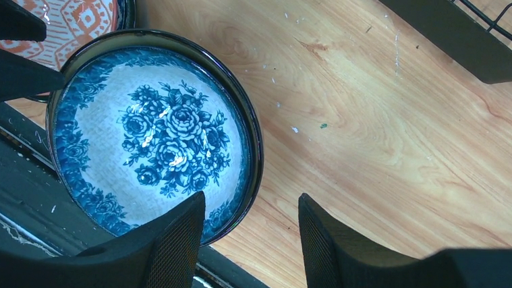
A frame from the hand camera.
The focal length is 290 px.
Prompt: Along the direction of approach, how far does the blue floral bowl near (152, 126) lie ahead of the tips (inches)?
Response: 2.3in.

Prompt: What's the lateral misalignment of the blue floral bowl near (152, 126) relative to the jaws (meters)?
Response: 0.067m to the left.

